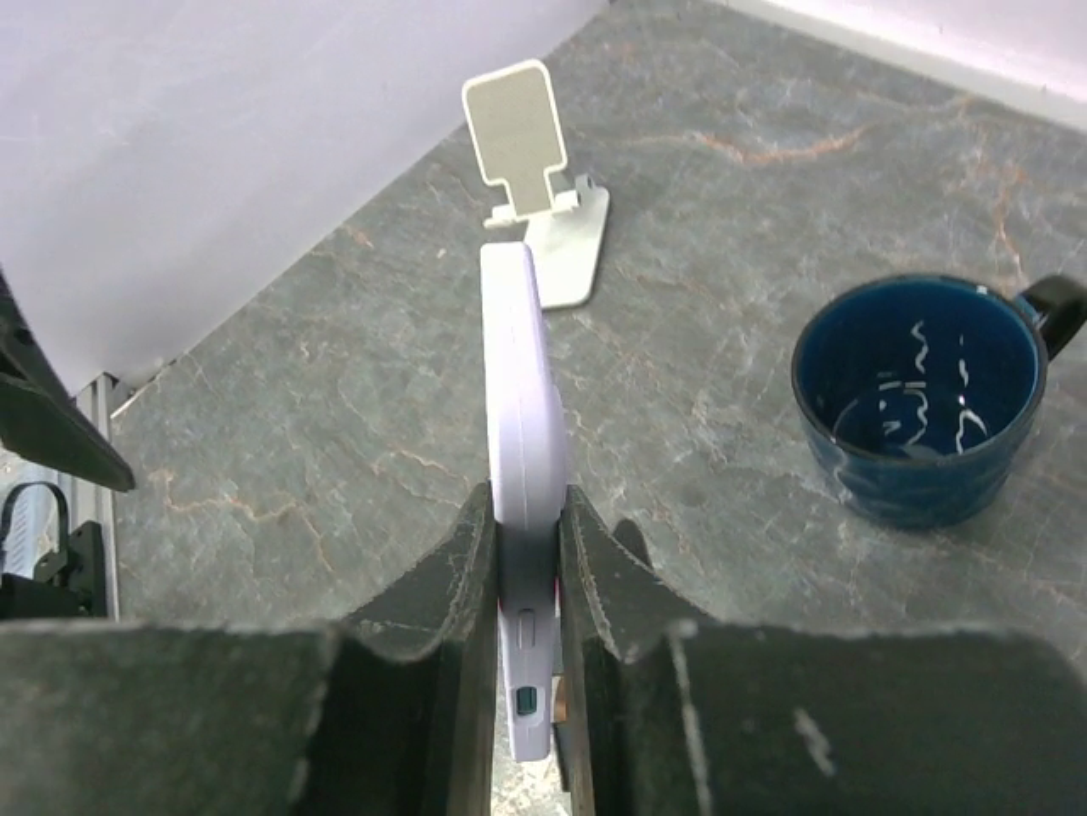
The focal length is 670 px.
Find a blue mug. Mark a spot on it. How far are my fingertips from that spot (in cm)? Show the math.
Where the fingertips would meet: pixel (532, 502), depth ≈ 14.9 cm
Blue mug: pixel (918, 400), depth ≈ 32.0 cm
Ahead = object depth - fingertip depth = 32.0 - 14.9 = 17.1 cm
Right of the fingertips ≈ 18.5 cm
Down from the fingertips ≈ -2.5 cm
Total distance = √(ahead² + right² + down²) = √(17.1² + 18.5² + (-2.5)²) = 25.3 cm
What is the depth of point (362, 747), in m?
0.04
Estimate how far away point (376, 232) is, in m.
0.63
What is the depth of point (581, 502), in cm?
13.3
